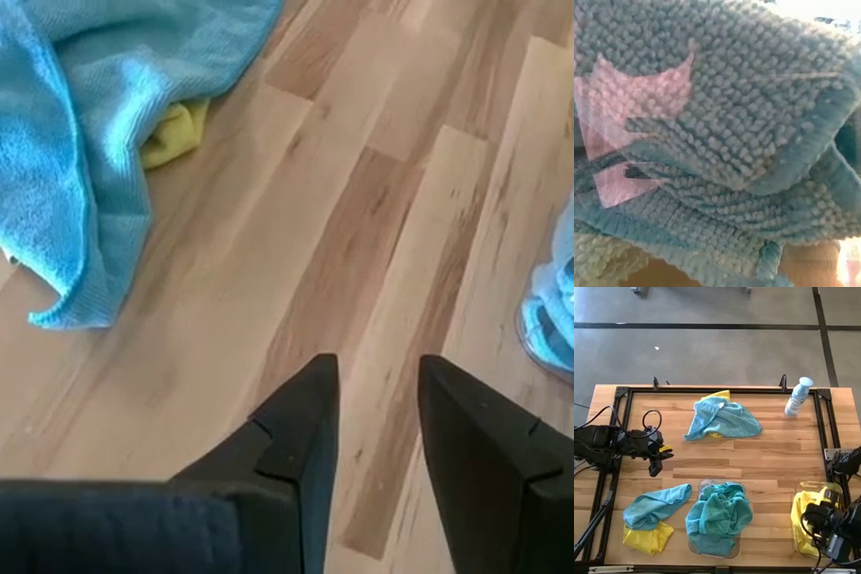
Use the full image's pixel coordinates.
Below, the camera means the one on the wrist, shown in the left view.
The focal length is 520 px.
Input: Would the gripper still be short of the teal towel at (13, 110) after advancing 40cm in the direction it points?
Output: Nope
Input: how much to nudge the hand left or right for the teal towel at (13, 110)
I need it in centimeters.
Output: Left 17.8cm
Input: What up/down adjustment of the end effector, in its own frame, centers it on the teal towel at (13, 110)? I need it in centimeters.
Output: Up 5.3cm
